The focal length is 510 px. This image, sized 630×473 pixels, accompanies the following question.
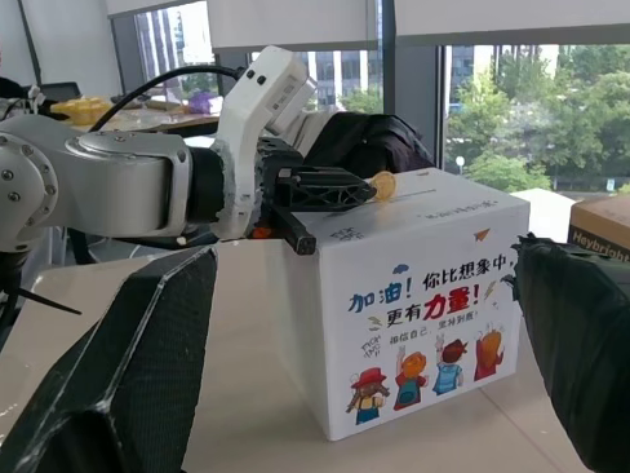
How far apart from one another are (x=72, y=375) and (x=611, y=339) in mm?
70

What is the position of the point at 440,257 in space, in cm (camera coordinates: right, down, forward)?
(8.6, 1.5, 35.1)

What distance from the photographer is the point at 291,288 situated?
0.377m

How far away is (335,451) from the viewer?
1.198 ft

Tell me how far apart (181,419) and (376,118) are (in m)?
0.869

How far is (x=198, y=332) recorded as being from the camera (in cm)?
9.0

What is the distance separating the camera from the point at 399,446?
14.37 inches

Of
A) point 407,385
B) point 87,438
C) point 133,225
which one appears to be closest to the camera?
point 87,438

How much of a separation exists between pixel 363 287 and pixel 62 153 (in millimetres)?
191

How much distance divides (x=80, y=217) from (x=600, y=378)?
25.4cm

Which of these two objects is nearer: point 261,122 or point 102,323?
point 102,323

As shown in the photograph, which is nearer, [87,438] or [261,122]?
[87,438]

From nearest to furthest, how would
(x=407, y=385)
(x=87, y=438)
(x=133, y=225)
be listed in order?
(x=87, y=438) → (x=133, y=225) → (x=407, y=385)

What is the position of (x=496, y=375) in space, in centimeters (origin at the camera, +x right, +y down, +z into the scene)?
(14.8, 11.3, 42.1)

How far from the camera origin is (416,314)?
36.2 centimetres

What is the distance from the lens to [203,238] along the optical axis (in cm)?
34.3

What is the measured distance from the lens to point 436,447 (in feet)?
1.187

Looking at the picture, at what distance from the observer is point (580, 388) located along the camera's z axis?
7.6 cm

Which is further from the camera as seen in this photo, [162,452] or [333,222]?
[333,222]

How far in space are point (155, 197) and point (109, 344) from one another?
22.2 cm

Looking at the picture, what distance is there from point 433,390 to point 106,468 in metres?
0.366

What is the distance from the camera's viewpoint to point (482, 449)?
358 mm

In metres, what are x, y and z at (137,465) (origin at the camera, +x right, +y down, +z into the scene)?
(-0.022, 0.029, 0.066)
